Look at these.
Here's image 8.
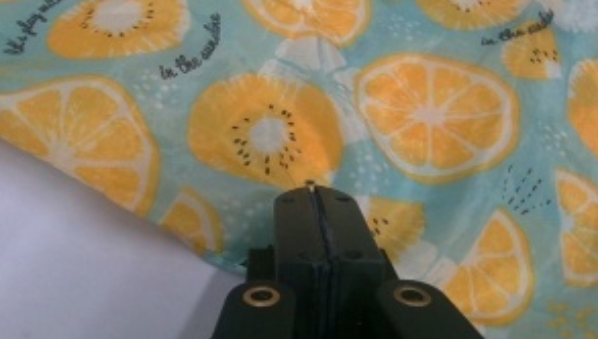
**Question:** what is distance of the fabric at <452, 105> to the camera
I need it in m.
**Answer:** 0.144 metres.

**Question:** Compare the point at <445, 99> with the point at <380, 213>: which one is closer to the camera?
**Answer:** The point at <380, 213>.

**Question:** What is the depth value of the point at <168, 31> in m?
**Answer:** 0.148 metres.

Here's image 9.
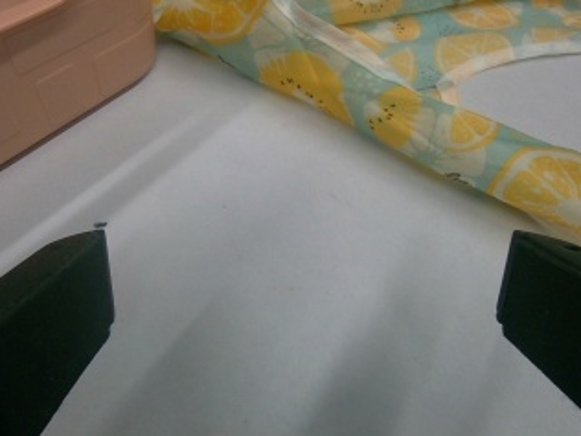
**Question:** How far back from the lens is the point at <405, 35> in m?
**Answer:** 0.227 metres.

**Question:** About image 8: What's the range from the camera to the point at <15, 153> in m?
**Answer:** 0.124 metres.

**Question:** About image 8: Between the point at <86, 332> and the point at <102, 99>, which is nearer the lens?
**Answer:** The point at <86, 332>.

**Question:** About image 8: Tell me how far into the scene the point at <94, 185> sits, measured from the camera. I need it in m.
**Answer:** 0.112 metres.

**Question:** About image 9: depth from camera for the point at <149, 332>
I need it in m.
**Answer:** 0.120 metres.

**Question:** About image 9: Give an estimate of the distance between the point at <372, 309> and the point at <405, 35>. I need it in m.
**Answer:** 0.166 metres.

